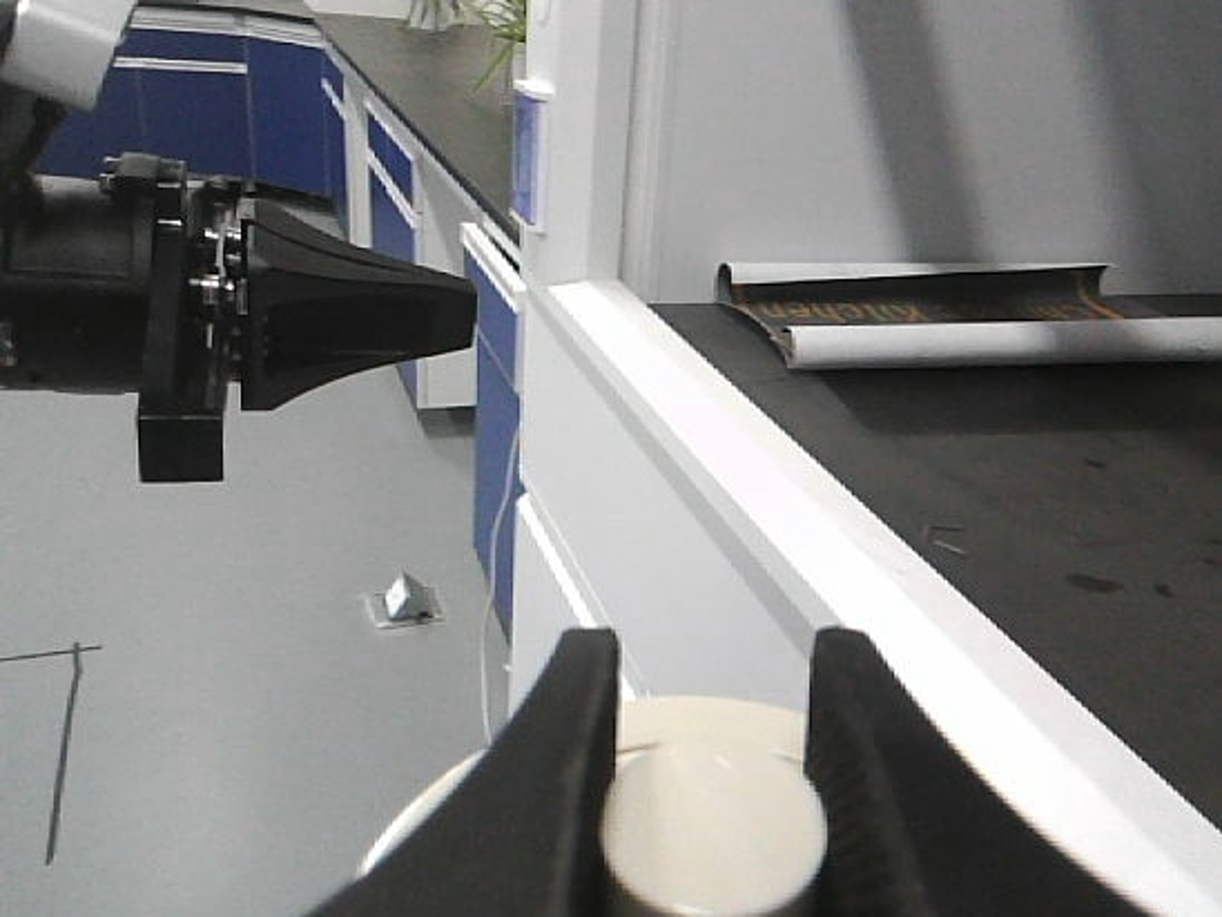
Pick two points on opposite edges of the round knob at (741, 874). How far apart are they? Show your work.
Physical size ≈ 1.9 cm
Edge pixels: (612, 874), (815, 874)
Size in the image = 815 - 612 = 203 px
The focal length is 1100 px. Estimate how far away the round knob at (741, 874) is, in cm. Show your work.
Depth = focal length × physical size / size in the image = 1100 × 1.9 / 203 = 10.3 cm
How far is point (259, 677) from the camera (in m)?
1.74
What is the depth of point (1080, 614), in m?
0.54
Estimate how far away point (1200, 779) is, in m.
0.43
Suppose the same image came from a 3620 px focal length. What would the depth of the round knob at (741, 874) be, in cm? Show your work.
Depth = focal length × physical size / size in the image = 3620 × 1.9 / 203 = 33.9 cm
